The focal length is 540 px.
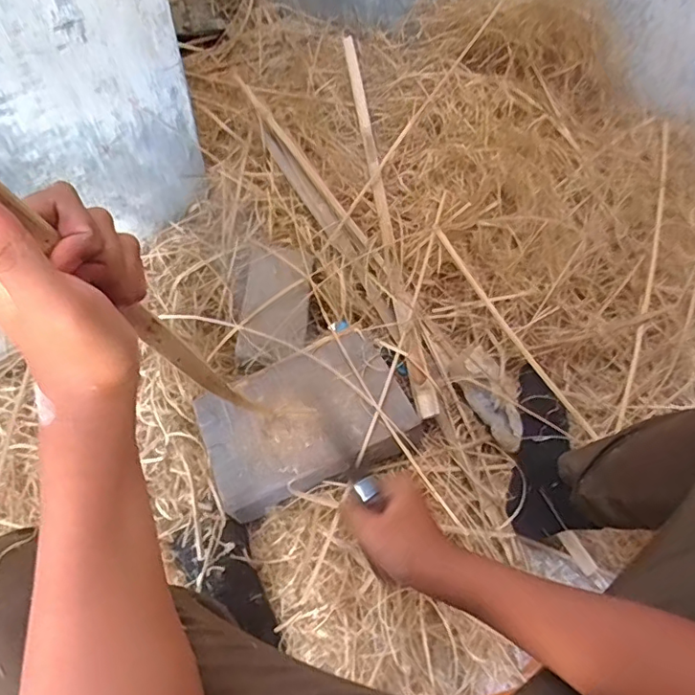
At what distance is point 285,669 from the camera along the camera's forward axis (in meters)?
0.37

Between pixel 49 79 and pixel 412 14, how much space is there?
2.432ft

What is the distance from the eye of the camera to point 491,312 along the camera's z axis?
82.9cm

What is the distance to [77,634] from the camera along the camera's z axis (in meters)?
0.24

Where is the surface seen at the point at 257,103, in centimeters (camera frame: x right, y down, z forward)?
(-16.4, -44.1, 96.9)

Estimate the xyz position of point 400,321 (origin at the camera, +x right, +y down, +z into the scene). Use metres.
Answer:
(0.083, -0.041, 0.834)

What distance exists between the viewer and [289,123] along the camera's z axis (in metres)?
1.04

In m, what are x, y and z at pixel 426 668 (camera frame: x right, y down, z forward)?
(0.094, 0.383, 0.638)

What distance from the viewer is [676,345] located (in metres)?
0.82

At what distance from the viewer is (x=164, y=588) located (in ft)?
0.94

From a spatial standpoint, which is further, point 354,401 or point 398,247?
point 398,247

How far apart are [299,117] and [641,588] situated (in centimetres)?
94.8

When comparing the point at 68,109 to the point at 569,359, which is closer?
the point at 68,109

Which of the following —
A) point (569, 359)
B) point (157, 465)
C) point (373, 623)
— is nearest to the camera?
point (373, 623)

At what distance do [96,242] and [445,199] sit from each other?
712 millimetres

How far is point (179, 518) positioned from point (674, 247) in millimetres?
876

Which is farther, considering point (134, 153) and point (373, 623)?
point (134, 153)

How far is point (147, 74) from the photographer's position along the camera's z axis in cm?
72.2

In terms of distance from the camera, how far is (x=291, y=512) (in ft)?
2.39

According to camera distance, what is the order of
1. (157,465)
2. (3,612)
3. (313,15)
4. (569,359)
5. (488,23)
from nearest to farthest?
1. (3,612)
2. (157,465)
3. (569,359)
4. (488,23)
5. (313,15)

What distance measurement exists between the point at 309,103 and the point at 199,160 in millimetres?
321

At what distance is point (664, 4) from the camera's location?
869mm

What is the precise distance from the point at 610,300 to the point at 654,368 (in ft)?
0.41
